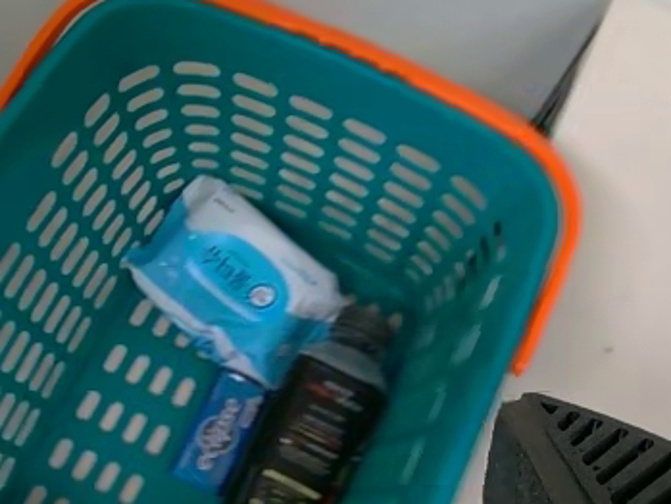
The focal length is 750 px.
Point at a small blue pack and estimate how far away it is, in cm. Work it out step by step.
Position in the image: (220, 433)
Opposite edges: (194, 484), (246, 379)
Span in pixels = √((246 - 194)² + (484 - 379)²) = 117 px
Physical span ≈ 7.6 cm
Distance from the camera = focal length · physical span / span in pixels = 750 · 7.6 / 117 = 48.7 cm
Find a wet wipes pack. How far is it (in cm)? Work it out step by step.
Position in the image: (220, 270)
Opposite edges: (190, 336), (280, 231)
Span in pixels = √((280 - 190)² + (336 - 231)²) = 138 px
Physical span ≈ 9.3 cm
Distance from the camera = focal length · physical span / span in pixels = 750 · 9.3 / 138 = 50.5 cm
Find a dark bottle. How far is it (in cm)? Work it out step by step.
Position in the image: (314, 429)
Opposite edges: (269, 406), (362, 449)
Span in pixels = √((362 - 269)² + (449 - 406)²) = 102 px
Physical span ≈ 6.2 cm
Distance from the camera = focal length · physical span / span in pixels = 750 · 6.2 / 102 = 45.6 cm
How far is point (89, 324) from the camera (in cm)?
50.3
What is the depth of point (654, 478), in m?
0.094
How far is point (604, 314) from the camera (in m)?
0.401
